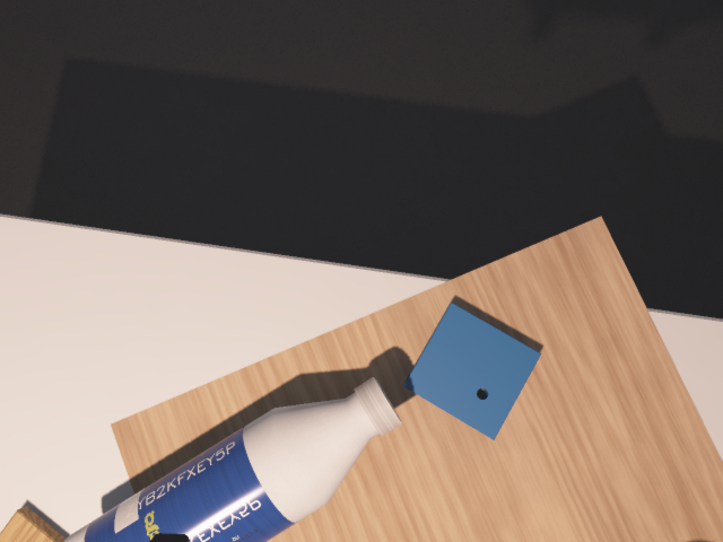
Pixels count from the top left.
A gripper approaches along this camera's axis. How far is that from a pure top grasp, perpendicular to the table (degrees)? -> 8°.
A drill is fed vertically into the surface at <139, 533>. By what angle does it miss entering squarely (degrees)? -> 22°.
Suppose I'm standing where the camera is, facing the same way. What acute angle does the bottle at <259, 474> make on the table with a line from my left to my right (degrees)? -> 32°.
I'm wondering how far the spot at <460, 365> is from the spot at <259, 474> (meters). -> 0.130 m.
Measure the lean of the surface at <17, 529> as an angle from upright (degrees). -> 90°.
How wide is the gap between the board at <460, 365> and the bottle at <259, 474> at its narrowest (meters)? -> 0.012 m.
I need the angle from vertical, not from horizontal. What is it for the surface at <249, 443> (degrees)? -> 45°.
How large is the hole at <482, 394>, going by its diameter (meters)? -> 0.007 m.
